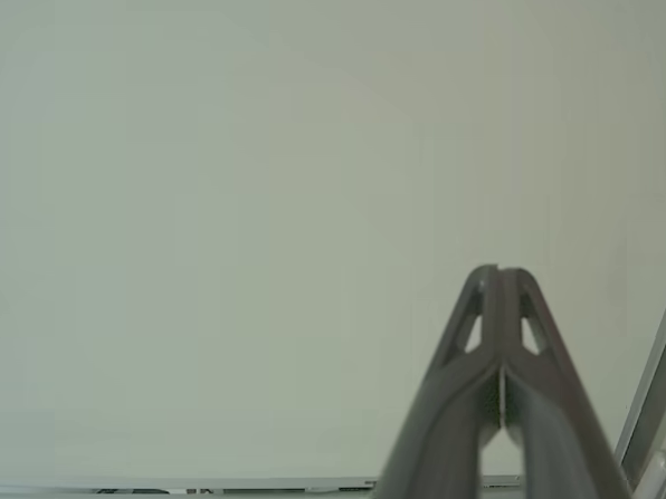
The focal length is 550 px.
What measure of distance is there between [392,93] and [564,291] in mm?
359

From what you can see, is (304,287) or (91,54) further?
(304,287)

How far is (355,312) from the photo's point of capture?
0.767 m

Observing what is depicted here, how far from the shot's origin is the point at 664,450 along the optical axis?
700mm

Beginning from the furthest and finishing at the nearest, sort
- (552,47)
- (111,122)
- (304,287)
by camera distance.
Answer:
(304,287) > (111,122) > (552,47)

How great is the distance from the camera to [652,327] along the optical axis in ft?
2.393

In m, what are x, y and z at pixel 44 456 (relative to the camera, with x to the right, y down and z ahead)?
(-0.410, 0.302, 0.928)

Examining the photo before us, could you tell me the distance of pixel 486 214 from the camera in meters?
0.676

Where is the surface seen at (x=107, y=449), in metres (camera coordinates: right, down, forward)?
(-0.320, 0.294, 0.915)

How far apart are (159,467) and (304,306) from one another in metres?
0.376

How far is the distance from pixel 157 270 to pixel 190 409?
0.762 ft

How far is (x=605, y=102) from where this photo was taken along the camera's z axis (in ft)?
1.921

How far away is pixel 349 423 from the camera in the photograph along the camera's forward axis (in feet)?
2.837

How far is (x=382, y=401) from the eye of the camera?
839mm

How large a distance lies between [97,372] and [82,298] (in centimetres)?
12.0

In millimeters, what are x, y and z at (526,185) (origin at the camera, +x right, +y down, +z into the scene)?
(237, -79, 650)

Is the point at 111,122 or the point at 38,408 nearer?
the point at 111,122

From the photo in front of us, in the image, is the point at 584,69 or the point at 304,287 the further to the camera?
the point at 304,287

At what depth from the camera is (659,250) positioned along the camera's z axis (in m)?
0.668

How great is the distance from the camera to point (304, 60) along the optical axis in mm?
616

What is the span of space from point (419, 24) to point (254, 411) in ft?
1.935

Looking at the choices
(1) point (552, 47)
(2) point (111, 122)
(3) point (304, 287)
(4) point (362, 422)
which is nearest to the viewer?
(1) point (552, 47)

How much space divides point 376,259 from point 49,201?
374 millimetres
